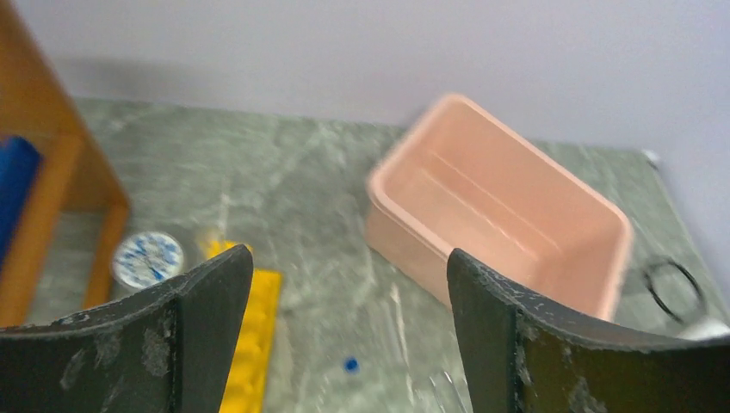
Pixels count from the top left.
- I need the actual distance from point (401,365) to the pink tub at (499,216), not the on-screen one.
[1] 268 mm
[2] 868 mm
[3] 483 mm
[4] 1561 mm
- 1
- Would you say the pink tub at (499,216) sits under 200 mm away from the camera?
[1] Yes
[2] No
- 2
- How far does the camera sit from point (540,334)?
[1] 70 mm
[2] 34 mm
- 1
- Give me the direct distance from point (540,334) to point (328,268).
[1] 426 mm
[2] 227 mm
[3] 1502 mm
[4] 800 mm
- 1
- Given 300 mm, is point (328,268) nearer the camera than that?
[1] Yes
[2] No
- 2
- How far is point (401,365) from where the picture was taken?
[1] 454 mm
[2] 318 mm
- 1
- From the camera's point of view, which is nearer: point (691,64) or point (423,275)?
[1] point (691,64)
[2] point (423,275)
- 2
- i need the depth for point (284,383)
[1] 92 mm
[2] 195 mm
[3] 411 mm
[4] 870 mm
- 3
